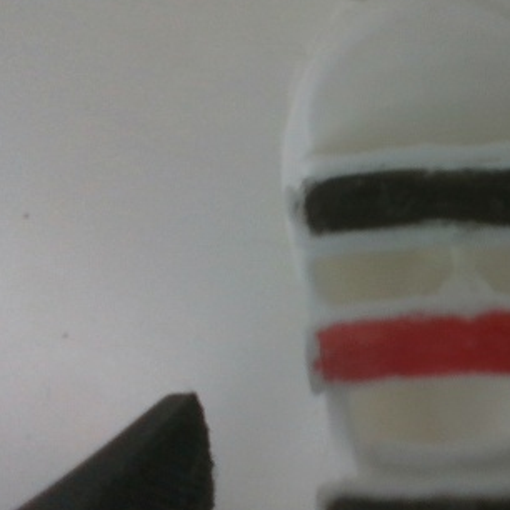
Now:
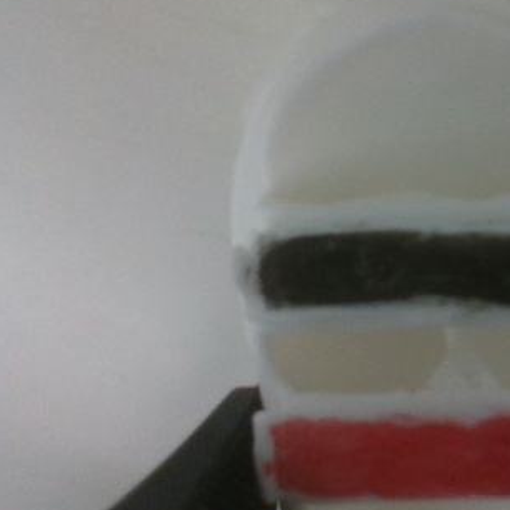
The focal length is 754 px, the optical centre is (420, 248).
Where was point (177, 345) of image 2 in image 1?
[237, 354]
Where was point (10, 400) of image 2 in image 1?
[83, 410]
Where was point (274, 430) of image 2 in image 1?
moved
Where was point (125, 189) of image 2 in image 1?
[193, 209]
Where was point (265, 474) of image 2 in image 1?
on the gripper
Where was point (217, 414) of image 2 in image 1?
on the gripper
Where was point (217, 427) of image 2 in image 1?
on the gripper
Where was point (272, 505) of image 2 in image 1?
on the gripper
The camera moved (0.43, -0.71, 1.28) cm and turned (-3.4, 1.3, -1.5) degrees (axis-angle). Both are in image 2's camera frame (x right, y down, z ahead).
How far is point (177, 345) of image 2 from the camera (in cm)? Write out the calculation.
In image 1: (237, 354)
Lens distortion: small
With the camera's turn undone = (237, 354) rotated by (3.4, -1.3, 1.5) degrees = (218, 304)
Parallax in x = 218 − 177 = 41 px
Pixels from centre = 218 − 420 = -202 px
Depth = (focal length × move right − pixels from centre × move ahead) / parallax = (754 × 0.43 − (-202) × 1.28) / 41 = (324.22 − (-258.56)) / 41 = 582.78 / 41 = 14.2 cm
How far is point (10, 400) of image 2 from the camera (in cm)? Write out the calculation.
In image 1: (83, 410)
Lens distortion: small
With the camera's turn undone = (83, 410) rotated by (3.4, -1.3, 1.5) degrees = (62, 356)
Parallax in x = 62 − 10 = 52 px
Pixels from centre = 62 − 420 = -358 px
Depth = (focal length × move right − pixels from centre × move ahead) / parallax = (754 × 0.43 − (-358) × 1.28) / 52 = (324.22 − (-458.24)) / 52 = 782.46 / 52 = 15.0 cm
